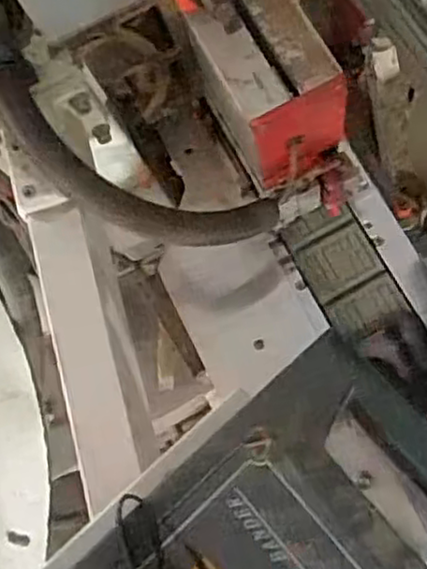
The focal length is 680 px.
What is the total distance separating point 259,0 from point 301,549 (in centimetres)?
38.1

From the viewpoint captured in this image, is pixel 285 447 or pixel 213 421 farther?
pixel 213 421

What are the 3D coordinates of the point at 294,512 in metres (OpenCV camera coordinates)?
(0.042, 0.113, 0.359)

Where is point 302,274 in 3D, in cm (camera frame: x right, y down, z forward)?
(9.4, -1.1, 71.1)

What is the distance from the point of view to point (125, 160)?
2.393 feet

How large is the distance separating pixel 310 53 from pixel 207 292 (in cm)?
45.0

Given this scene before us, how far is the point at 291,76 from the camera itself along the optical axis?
1.588ft

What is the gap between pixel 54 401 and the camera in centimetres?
106.9

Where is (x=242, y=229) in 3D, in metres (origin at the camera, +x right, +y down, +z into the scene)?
(0.025, -0.046, 0.556)

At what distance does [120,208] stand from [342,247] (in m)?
0.286

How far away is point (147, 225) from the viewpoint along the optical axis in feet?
1.684

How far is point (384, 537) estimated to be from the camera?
0.356 meters

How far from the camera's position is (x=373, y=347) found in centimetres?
67.2

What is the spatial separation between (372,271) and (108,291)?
0.287 meters

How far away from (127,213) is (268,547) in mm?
255

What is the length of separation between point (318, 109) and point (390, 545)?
30.5 cm

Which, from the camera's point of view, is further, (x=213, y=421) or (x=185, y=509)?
(x=213, y=421)

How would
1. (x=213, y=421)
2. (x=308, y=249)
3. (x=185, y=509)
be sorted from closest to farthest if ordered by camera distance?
1. (x=185, y=509)
2. (x=213, y=421)
3. (x=308, y=249)

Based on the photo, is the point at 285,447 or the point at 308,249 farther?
the point at 308,249

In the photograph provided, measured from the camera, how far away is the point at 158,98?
650 millimetres

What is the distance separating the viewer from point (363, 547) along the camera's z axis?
0.355 meters

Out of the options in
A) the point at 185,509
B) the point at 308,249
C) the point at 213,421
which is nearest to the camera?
the point at 185,509

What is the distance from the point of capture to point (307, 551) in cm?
35.3
